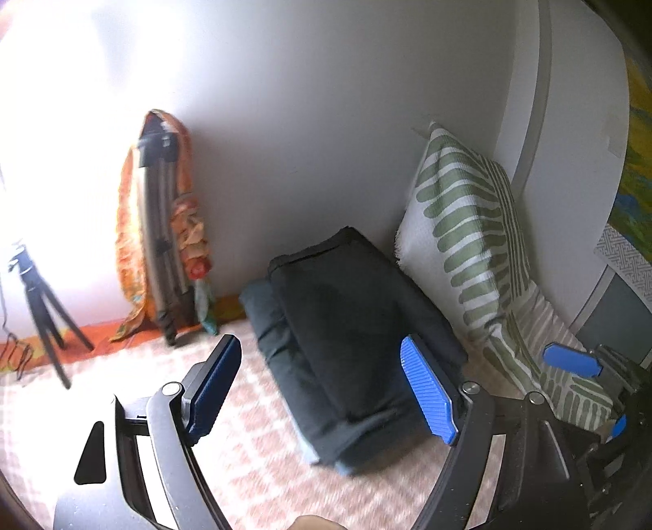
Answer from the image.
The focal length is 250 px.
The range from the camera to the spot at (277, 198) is 34.6 centimeters.
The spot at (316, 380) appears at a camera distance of 23.8 centimeters.
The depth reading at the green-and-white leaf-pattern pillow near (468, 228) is 46.5 centimeters.
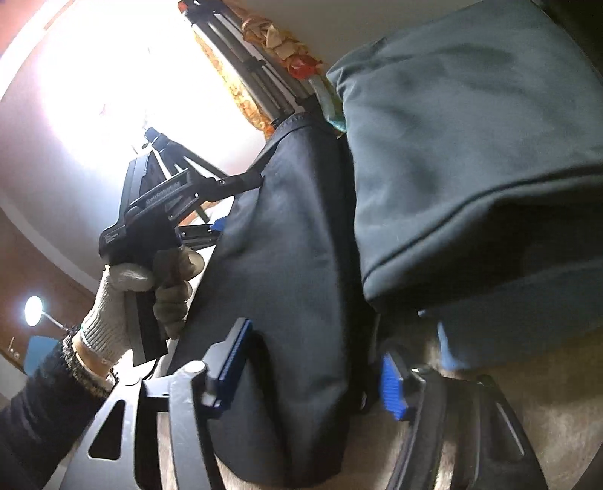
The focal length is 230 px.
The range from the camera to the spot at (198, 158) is 34.6 centimeters.
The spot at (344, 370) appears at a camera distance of 8.3 centimeters.
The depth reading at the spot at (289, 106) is 25.5 centimeters.
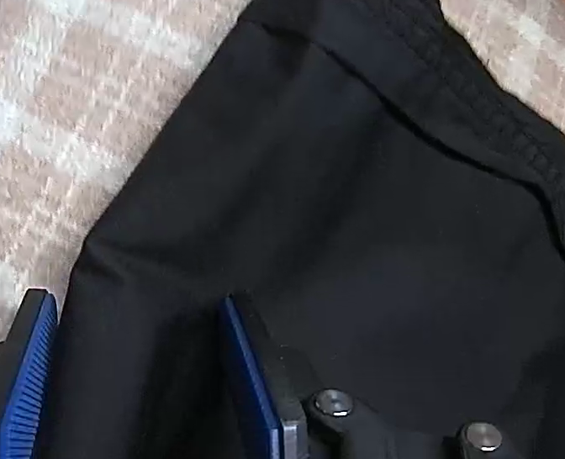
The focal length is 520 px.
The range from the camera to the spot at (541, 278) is 14.6 centimeters.
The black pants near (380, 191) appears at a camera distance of 13.2 centimeters.
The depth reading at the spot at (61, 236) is 10.8 centimeters.
